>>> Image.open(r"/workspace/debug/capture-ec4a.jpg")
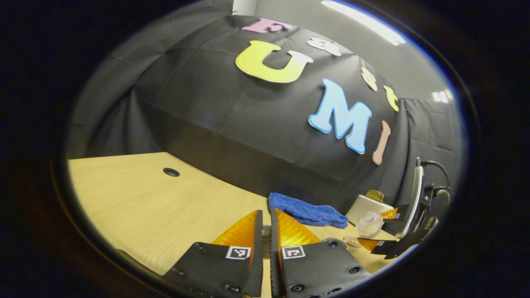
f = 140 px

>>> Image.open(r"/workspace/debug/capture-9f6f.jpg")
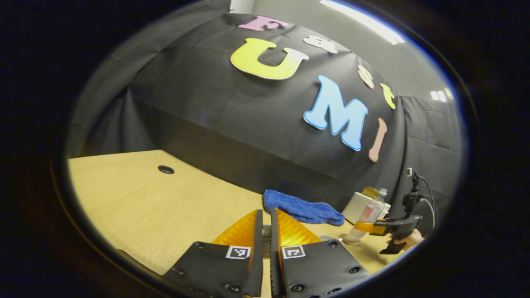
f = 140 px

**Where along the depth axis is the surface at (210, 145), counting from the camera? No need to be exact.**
Depth: 48cm.

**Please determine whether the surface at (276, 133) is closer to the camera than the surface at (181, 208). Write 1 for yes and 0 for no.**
0

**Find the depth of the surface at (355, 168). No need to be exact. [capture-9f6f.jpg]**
Depth: 58cm.

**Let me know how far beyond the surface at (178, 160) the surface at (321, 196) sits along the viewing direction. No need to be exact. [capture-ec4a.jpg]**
by 8cm

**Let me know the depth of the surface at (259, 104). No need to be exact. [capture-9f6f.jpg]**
49cm or so.

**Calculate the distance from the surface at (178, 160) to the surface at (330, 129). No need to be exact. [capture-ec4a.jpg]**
Around 68cm.

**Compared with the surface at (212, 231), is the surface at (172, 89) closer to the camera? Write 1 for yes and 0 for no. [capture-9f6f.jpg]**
0

